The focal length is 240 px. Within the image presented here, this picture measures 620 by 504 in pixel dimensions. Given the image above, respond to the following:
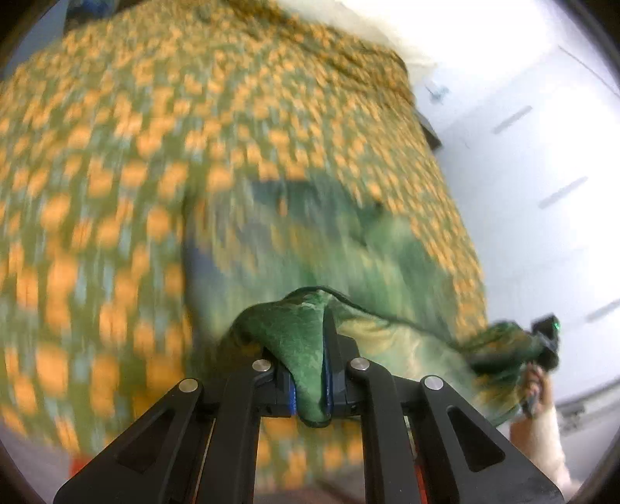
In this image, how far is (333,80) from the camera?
83.4cm

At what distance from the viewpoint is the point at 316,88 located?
0.692 meters

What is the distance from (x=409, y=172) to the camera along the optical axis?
79.3 centimetres

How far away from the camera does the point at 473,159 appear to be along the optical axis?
1.648 m

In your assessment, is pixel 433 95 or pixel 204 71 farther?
pixel 433 95

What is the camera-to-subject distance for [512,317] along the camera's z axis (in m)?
1.151

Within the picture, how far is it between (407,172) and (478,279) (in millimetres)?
499

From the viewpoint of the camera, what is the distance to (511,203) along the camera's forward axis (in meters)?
1.299

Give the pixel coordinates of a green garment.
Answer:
[349,248]

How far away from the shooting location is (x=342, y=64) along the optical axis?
94.6 cm

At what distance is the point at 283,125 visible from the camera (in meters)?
0.473

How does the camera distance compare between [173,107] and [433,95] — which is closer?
[173,107]

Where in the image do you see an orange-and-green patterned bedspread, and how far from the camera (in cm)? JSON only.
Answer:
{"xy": [116, 155], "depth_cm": 24.5}

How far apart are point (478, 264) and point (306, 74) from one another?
3.305ft

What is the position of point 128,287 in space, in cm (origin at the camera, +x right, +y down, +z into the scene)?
(-19.1, 3.1, 20.2)

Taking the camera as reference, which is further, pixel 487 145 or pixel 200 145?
pixel 487 145

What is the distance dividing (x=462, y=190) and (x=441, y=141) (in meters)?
0.663

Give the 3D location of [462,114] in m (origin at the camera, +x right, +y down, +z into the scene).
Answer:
(1.543, -1.439, 1.724)

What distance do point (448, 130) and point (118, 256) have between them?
107.56 inches
